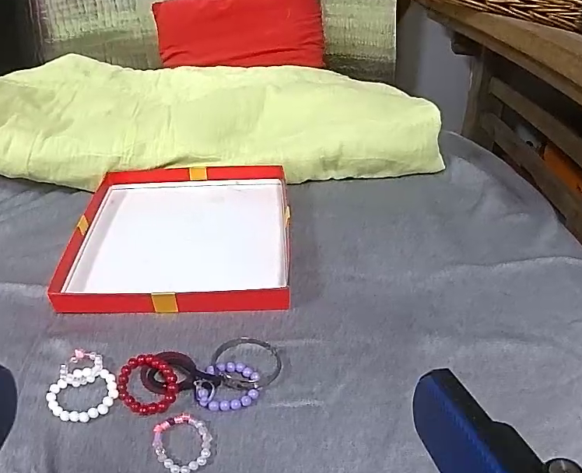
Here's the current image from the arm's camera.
does the camera sit more than 100 cm from the spot at (x=392, y=293)
no
distance from the spot at (x=174, y=286) to the spot at (x=148, y=465)?
21.8 cm
How far is the spot at (x=284, y=187) from where the picture was taken?
65.1 cm
